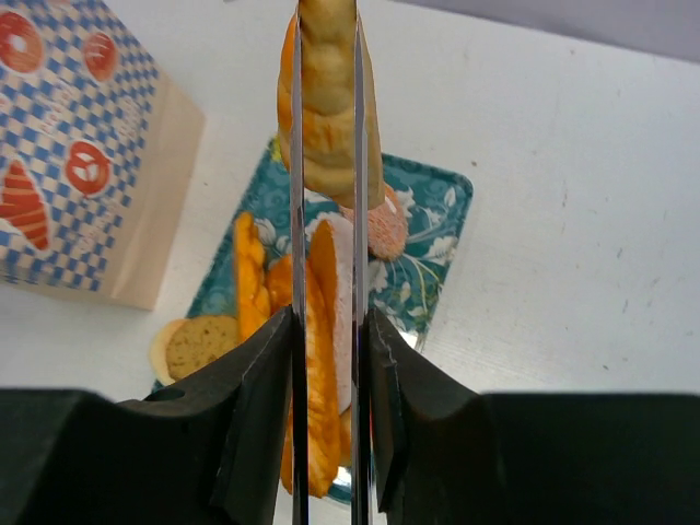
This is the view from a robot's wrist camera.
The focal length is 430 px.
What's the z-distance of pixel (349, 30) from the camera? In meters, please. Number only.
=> 0.147
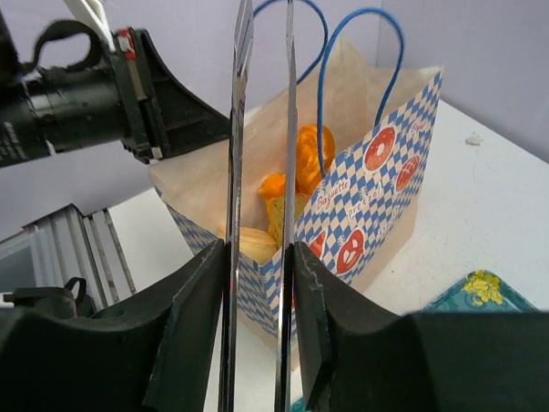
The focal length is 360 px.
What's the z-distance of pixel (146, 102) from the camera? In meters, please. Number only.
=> 0.268
